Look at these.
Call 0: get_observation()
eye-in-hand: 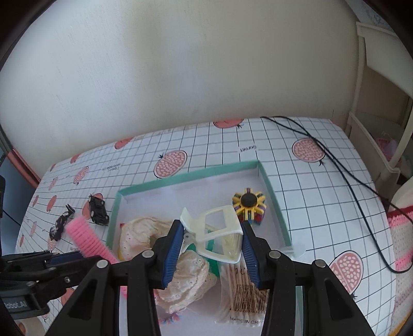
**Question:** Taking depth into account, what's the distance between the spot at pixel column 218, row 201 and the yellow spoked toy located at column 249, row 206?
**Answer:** ~6.3 centimetres

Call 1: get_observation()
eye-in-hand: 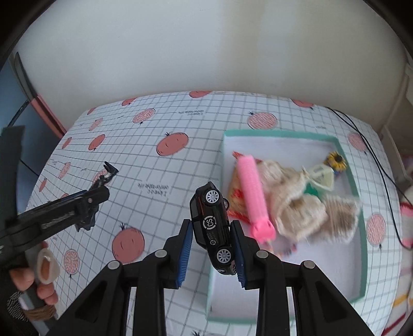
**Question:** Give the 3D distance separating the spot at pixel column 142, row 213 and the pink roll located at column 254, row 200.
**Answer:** ~18.7 centimetres

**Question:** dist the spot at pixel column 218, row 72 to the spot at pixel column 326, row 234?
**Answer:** ~46.8 centimetres

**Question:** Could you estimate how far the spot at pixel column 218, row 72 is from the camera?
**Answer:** ~38.9 centimetres

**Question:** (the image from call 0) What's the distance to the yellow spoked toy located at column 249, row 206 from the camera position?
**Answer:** ~15.4 centimetres

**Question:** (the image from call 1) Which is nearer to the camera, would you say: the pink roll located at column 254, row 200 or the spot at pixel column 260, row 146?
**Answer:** the pink roll located at column 254, row 200

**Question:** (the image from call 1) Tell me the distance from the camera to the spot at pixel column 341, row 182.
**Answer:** ~20.4 centimetres

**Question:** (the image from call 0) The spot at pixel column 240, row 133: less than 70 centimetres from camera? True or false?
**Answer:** true

